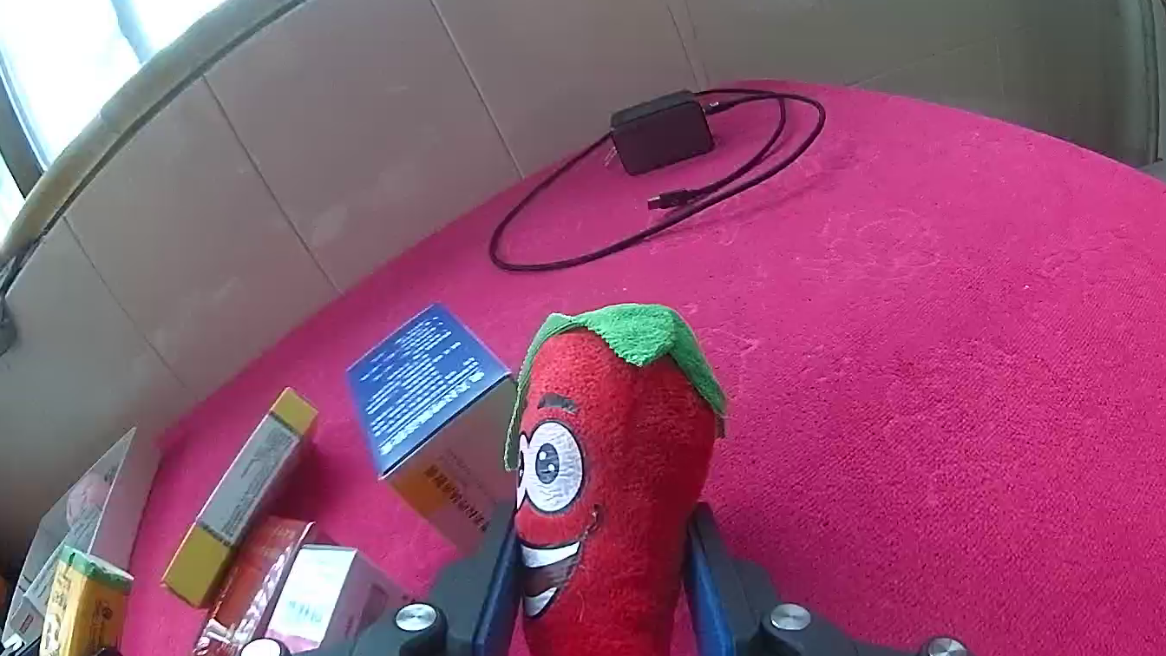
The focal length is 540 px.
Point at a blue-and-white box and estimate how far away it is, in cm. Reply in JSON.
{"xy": [433, 397], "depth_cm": 16.5}
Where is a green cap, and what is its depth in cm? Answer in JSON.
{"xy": [640, 335], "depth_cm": 10.4}
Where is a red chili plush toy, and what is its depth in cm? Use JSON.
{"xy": [620, 402], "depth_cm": 9.9}
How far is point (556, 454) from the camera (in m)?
0.10
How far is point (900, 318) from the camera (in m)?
0.18
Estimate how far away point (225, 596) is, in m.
0.18
